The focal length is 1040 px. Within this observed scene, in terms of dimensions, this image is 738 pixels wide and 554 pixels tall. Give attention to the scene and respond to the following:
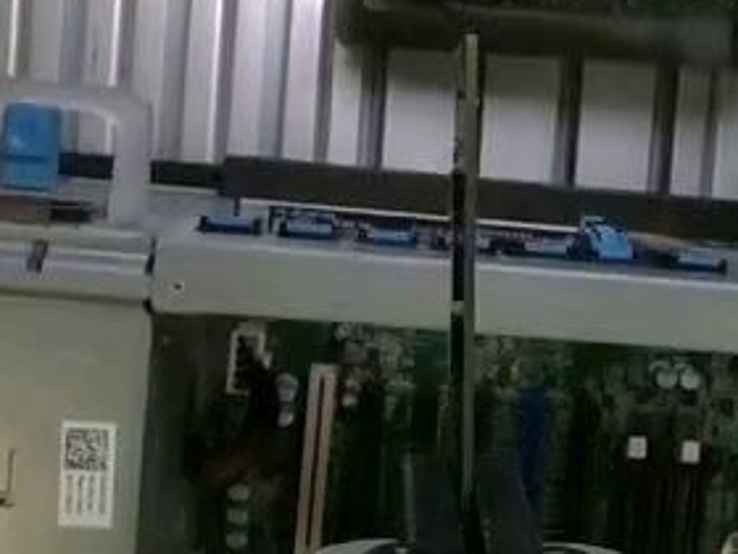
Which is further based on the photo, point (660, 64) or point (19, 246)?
point (660, 64)

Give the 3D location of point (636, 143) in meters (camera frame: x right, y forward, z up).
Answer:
(0.109, 0.418, 0.054)

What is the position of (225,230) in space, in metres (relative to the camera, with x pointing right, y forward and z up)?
(-0.039, 0.283, 0.013)

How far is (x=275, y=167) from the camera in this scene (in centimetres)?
39.5

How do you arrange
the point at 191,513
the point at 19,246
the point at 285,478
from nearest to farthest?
the point at 19,246 → the point at 191,513 → the point at 285,478

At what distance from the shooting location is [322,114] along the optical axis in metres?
0.409

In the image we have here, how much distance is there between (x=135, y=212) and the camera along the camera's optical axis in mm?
272

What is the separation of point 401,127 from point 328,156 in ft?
0.104

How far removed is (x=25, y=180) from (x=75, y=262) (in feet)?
0.079

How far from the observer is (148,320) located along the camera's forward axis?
0.251 metres

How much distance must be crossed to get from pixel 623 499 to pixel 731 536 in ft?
0.155

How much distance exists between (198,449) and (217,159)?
0.115 metres

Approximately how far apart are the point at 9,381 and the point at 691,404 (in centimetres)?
26.9

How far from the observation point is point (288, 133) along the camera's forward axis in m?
0.409

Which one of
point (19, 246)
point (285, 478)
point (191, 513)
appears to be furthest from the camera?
point (285, 478)

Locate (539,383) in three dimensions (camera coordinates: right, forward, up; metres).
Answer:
(0.066, 0.410, -0.041)

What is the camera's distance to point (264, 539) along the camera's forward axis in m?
0.411

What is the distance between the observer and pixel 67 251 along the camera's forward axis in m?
0.247

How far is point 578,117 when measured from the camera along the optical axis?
1.363ft

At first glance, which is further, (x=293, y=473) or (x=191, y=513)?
(x=293, y=473)

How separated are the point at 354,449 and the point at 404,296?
0.172 m

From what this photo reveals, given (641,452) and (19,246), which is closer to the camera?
(19,246)

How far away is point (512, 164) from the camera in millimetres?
416
